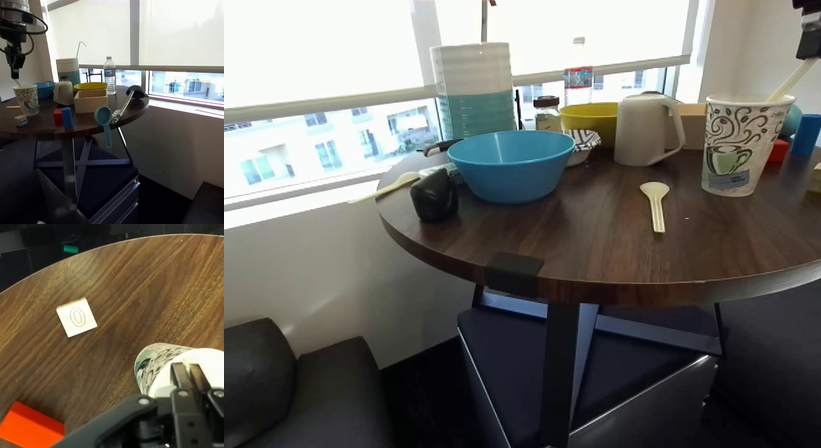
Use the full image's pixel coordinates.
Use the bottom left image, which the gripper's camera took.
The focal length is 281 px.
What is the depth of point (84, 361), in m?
0.318
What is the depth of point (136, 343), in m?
0.328
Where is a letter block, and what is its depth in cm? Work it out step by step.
Pixel: (77, 316)
Opposite edges: (70, 302), (82, 332)
Size in pixels = sqrt((82 - 70)**2 + (332 - 302)**2) = 32 px
Real size ~ 3.2 cm
Distance = focal length * real size / size in pixels = 281 * 3.2 / 32 = 28.1 cm
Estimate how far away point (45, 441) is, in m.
0.287
